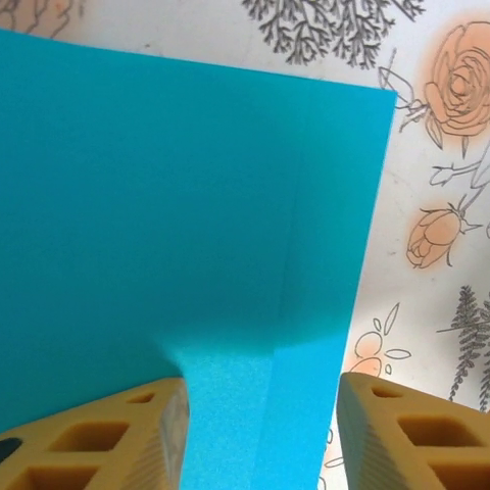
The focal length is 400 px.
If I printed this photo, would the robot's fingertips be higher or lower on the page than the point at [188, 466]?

The robot's fingertips are higher in the photo.

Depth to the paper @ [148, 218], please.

It's roughly 7.3 cm from the lens.

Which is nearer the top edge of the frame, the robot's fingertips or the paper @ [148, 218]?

The paper @ [148, 218] is closer to the top edge than the robot's fingertips.

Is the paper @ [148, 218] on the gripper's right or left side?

Looks like left.

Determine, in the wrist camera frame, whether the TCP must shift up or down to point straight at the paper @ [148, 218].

Should be up.

